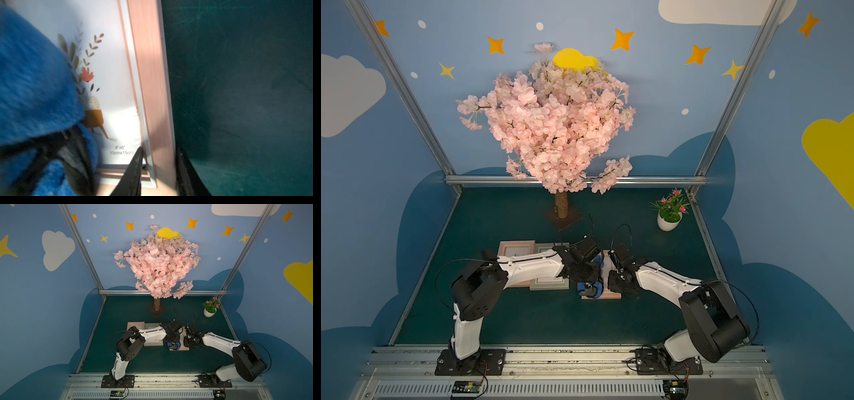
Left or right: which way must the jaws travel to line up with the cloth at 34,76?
left

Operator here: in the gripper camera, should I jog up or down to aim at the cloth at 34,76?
up

